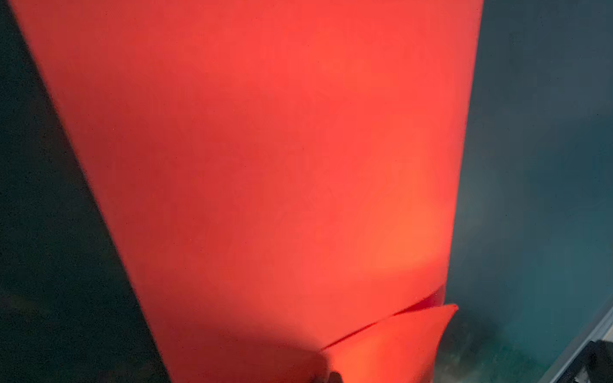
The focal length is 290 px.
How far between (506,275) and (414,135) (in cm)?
12.3

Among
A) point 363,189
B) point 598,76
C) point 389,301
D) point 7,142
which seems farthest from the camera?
point 598,76

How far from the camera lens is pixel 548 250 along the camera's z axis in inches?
7.10

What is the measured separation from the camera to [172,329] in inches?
2.62

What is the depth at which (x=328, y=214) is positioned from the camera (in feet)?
0.255

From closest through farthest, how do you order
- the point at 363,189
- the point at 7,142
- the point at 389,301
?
1. the point at 7,142
2. the point at 363,189
3. the point at 389,301

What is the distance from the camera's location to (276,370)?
0.275 ft

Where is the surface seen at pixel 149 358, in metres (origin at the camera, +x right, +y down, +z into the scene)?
(-0.035, 0.035, 0.066)

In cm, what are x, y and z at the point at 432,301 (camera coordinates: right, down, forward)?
(5.4, 4.4, 11.9)

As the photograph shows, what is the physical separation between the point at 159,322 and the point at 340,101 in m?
0.062

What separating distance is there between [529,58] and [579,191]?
127mm

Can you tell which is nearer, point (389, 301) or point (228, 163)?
point (228, 163)

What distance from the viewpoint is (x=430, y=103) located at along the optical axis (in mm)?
85

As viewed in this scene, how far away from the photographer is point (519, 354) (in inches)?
7.99

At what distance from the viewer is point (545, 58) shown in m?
0.120

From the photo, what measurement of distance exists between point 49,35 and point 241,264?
5.0 centimetres

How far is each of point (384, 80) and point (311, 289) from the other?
5.7 cm

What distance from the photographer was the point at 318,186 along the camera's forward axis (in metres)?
0.073

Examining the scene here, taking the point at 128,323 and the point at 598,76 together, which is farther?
the point at 598,76

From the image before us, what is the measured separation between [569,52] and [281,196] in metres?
0.155

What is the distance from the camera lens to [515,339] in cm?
18.9

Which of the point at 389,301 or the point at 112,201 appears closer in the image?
the point at 112,201

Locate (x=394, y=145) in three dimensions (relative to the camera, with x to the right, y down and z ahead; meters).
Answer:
(0.025, -0.012, 0.082)
